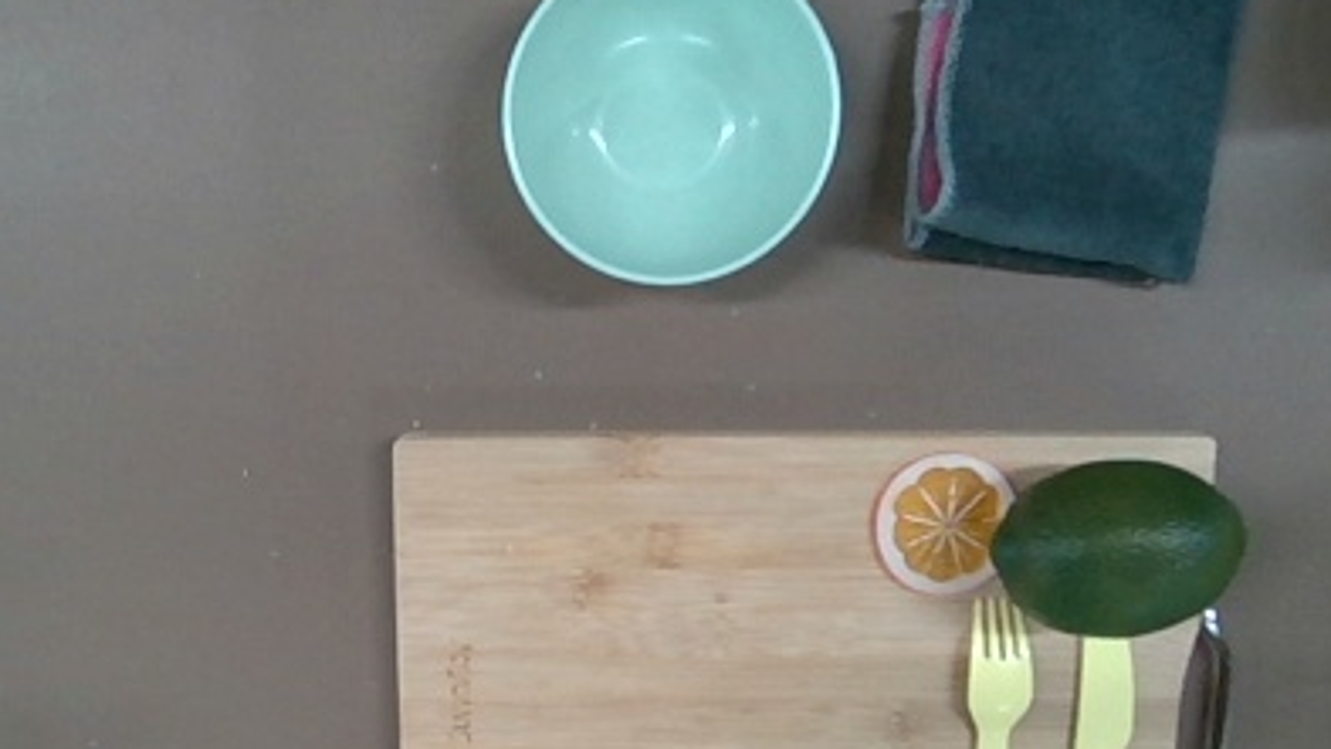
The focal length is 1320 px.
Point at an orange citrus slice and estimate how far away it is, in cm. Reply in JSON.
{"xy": [939, 510], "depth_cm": 52.3}
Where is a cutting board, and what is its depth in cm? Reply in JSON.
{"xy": [692, 740], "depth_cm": 55.3}
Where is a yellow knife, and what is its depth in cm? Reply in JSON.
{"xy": [1105, 662], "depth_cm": 53.3}
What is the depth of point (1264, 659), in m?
0.546
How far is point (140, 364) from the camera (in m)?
0.551
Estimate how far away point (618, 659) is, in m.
0.549
